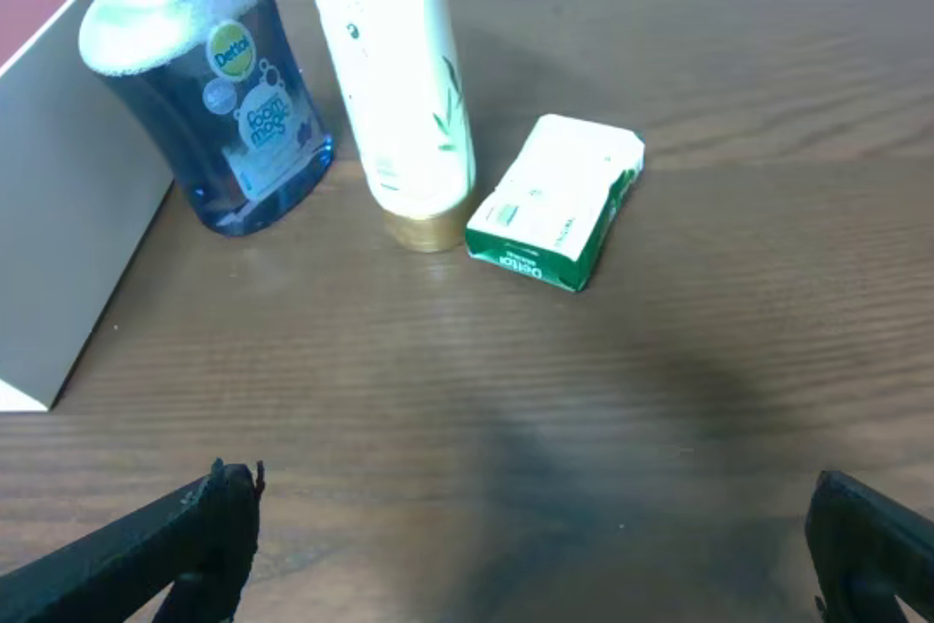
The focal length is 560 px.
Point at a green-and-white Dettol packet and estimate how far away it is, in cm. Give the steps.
Position in the image: (537, 231)
Endpoints: (507, 173), (609, 222)
Size in the image = sqrt((609 - 507)^2 + (222 - 173)^2) = 113 px
Real size ≈ 5.2 cm
Depth = focal length * real size / size in the image = 560 * 5.2 / 113 = 25.8 cm
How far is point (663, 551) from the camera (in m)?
0.189
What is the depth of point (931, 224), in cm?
26.6
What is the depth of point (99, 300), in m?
0.254
